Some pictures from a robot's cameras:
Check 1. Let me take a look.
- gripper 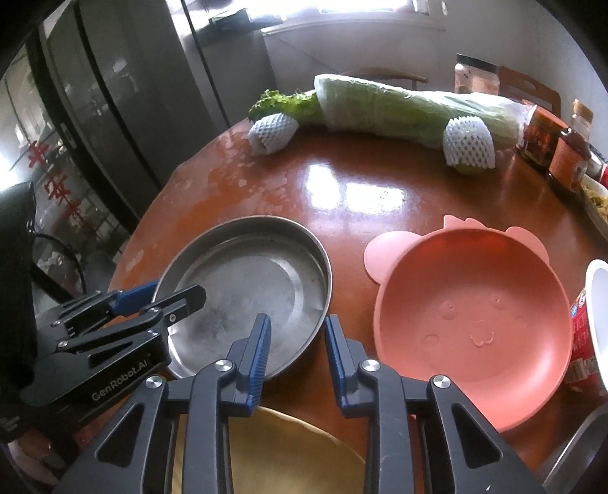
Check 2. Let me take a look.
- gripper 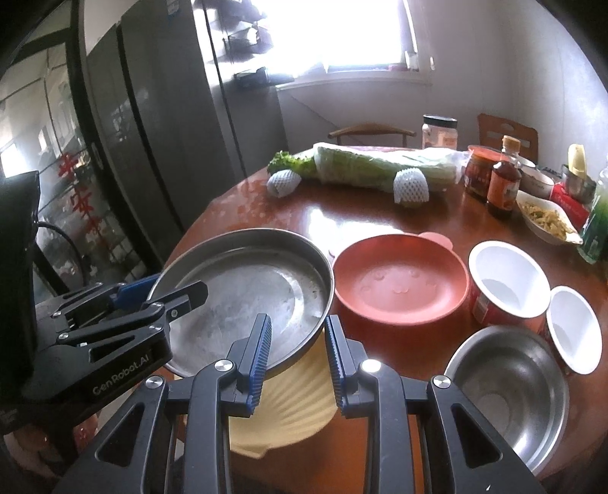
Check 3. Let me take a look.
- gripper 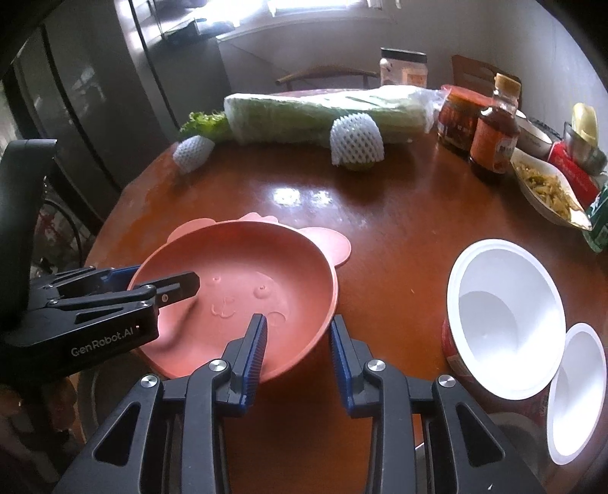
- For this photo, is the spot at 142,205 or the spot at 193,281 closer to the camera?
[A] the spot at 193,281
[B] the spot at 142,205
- A
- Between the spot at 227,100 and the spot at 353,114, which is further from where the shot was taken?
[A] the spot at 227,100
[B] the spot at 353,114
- A
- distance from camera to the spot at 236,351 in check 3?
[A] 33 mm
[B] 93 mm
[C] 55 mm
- B
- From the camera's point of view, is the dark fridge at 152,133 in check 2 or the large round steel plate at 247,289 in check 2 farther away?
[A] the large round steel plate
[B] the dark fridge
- B
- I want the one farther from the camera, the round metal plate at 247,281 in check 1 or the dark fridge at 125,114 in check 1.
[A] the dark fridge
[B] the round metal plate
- A
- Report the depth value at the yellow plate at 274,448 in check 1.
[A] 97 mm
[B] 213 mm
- A
